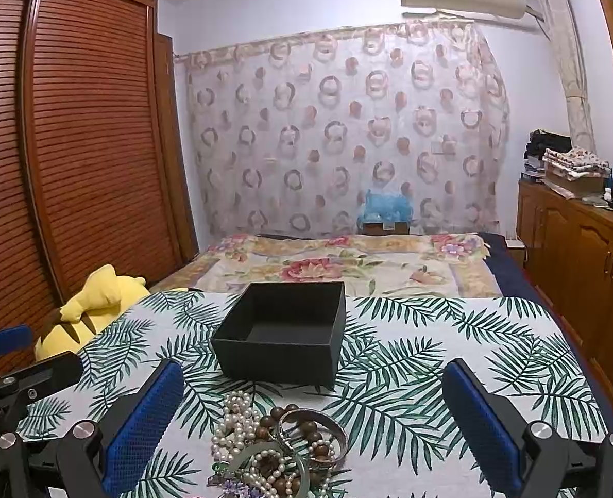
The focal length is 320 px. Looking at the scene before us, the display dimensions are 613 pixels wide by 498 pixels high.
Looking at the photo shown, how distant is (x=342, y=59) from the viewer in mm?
1900

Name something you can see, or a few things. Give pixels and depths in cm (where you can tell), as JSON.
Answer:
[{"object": "empty black box", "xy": [285, 332], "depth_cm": 40.4}, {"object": "pearl necklace", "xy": [236, 425]}, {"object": "silver bangle", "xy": [316, 430]}, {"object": "yellow plush toy", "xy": [94, 311], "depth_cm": 68.8}]

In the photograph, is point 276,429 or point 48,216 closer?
point 276,429

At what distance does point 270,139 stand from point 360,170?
26.44 inches

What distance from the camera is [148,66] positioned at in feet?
3.92

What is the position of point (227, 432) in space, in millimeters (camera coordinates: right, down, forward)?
(-73, 166, 250)

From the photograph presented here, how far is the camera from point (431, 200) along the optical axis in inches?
81.23

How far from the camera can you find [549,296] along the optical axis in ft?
4.72

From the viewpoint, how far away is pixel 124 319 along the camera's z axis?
47.8 centimetres

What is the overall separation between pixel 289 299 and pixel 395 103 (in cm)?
194.6

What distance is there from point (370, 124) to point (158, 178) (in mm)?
1398

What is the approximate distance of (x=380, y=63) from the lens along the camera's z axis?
72.97 inches

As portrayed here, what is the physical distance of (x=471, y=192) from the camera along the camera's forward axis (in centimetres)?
195.0

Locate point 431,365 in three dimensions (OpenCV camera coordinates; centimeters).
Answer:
(13.6, 12.5, 30.9)

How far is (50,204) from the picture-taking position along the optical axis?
2.565 feet

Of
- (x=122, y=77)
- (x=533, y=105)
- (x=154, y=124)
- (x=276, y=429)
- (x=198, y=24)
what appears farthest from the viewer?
(x=198, y=24)

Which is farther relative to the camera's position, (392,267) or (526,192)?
(526,192)

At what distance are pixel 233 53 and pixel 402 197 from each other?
1647 mm
